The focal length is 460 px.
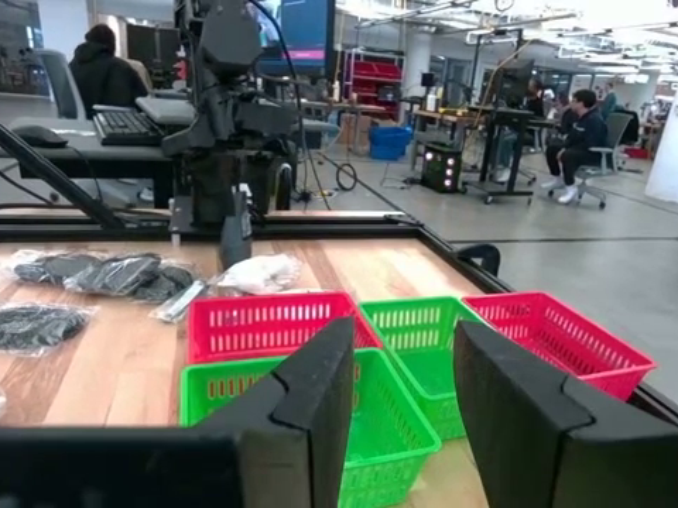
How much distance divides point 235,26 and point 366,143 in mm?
5016

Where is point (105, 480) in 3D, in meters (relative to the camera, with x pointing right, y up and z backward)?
(-0.018, -0.018, -0.037)

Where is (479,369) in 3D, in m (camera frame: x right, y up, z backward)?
(0.027, -0.022, -0.086)

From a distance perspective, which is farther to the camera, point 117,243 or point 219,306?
point 117,243

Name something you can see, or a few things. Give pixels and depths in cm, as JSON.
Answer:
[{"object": "trays", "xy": [278, 325], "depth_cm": 45.9}]

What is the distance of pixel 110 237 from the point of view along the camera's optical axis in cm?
70.2

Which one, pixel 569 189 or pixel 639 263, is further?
pixel 569 189

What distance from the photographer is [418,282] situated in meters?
0.649

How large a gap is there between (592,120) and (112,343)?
5043mm

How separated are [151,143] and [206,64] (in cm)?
66.9

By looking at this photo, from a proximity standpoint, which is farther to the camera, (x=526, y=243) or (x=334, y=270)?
(x=526, y=243)

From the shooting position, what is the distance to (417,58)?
4991 mm

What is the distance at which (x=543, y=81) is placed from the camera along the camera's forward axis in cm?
501.7

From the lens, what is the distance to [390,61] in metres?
4.946

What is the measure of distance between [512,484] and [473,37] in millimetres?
5598

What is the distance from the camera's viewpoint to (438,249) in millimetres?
765

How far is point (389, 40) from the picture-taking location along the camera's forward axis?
498.1 cm

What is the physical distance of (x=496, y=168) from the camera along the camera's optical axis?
4920 mm
